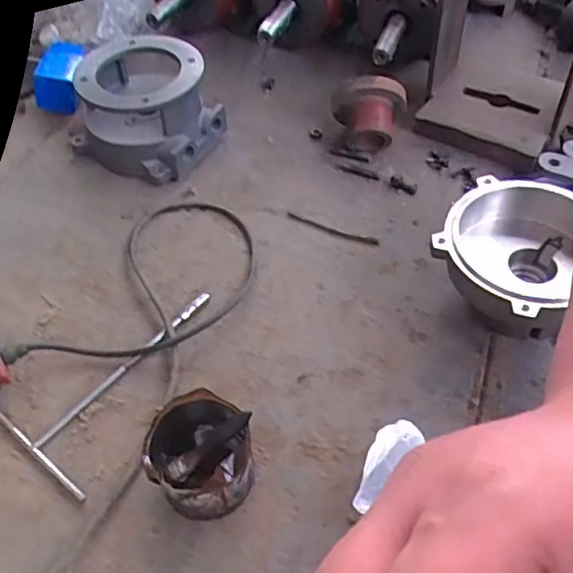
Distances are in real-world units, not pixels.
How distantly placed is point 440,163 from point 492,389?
40.2cm

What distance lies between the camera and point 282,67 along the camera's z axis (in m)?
1.137

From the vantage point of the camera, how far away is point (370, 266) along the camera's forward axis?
32.77 inches

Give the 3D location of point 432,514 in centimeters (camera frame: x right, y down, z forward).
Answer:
(3.6, 5.6, 15.0)

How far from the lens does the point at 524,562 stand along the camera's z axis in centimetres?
13.8

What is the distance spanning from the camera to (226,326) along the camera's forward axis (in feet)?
2.564

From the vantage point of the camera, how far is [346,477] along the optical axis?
2.105 ft

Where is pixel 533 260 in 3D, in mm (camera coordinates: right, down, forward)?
(311, -33, 764)

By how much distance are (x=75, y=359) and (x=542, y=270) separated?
1.952ft

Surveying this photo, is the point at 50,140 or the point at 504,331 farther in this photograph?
the point at 50,140

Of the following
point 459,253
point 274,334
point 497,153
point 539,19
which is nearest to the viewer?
point 459,253

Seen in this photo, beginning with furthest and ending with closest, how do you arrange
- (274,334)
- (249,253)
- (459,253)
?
1. (249,253)
2. (274,334)
3. (459,253)

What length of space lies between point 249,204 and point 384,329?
298mm

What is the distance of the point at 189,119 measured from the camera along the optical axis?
37.31 inches

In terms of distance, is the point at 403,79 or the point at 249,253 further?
the point at 403,79

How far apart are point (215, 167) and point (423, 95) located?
370mm

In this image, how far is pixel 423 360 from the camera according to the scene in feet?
2.402

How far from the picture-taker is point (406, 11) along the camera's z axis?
1.079 metres

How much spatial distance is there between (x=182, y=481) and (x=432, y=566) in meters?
0.546

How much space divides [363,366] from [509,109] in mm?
520

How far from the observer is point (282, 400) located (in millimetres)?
709

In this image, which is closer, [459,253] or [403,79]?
[459,253]

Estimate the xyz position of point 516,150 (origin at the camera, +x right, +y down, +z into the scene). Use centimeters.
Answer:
(34.9, -20.6, 91.8)
